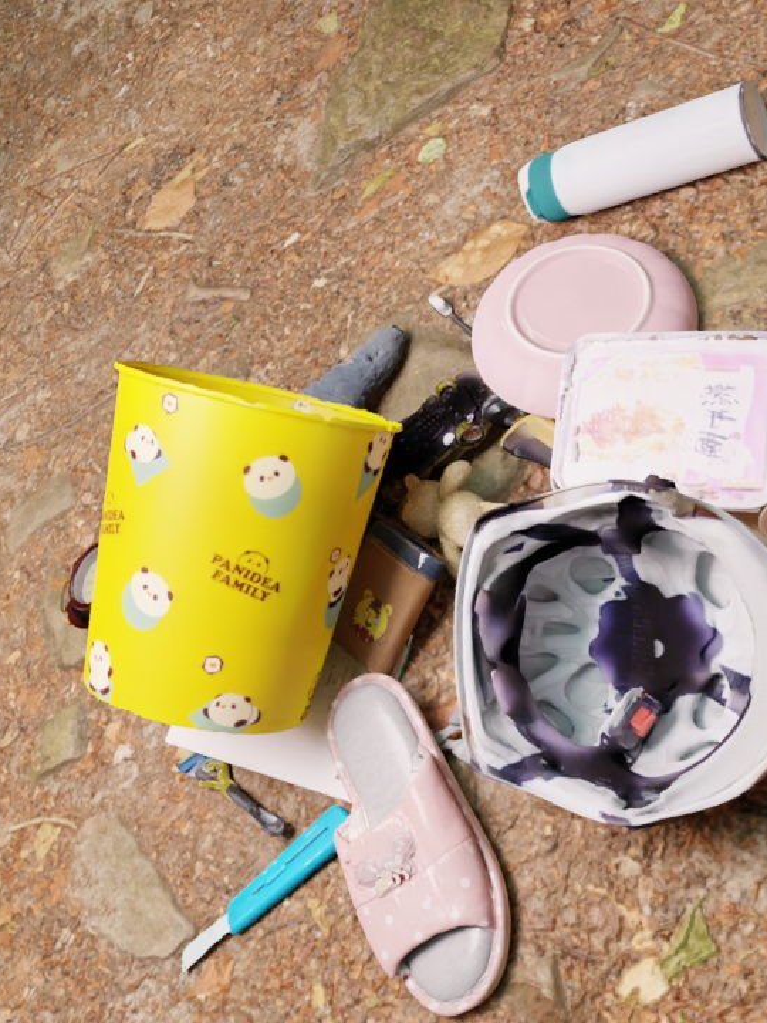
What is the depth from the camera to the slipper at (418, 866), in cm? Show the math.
Opposite edges: (344, 684), (474, 1008)
True size across the view ~ 26.4 cm
Size in the image = sqrt((474 - 344)**2 + (1008 - 684)**2) = 349 px
Focal length ~ 1300 px
Depth = focal length * true size / size in the image = 1300 * 26.4 / 349 = 98.3 cm
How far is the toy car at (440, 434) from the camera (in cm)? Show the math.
Opposite edges: (375, 508), (494, 392)
True size across the view ~ 14.7 cm
Size in the image = sqrt((494 - 375)**2 + (508 - 392)**2) = 166 px
Depth = focal length * true size / size in the image = 1300 * 14.7 / 166 = 115.1 cm
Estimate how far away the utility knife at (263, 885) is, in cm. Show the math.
Opposite edges: (182, 969), (349, 812)
True size across the view ~ 18.8 cm
Size in the image = sqrt((349 - 182)**2 + (969 - 812)**2) = 229 px
Depth = focal length * true size / size in the image = 1300 * 18.8 / 229 = 106.7 cm
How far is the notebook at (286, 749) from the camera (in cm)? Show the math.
Opposite edges: (166, 739), (347, 797)
True size across the view ~ 16.6 cm
Size in the image = sqrt((347 - 166)**2 + (797 - 739)**2) = 190 px
Depth = focal length * true size / size in the image = 1300 * 16.6 / 190 = 113.6 cm
